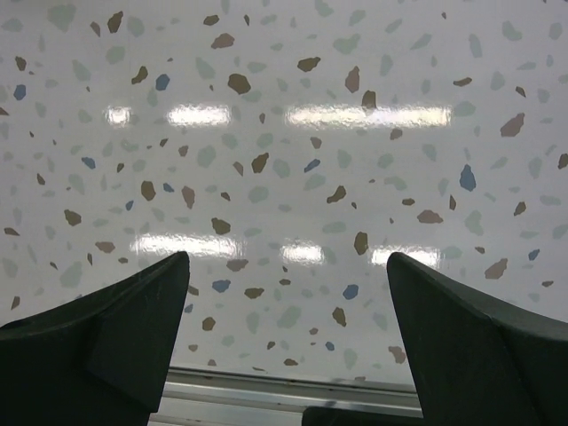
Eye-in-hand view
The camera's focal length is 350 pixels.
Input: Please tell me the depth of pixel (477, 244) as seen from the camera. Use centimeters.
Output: 29.5 cm.
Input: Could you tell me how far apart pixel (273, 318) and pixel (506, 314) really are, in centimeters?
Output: 26.5 cm.
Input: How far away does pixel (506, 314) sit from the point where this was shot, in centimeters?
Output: 8.0 cm.
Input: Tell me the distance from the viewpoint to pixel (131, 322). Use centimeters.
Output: 9.6 cm.
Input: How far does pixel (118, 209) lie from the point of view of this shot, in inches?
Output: 13.1 in.
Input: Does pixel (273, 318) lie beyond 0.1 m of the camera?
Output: Yep.
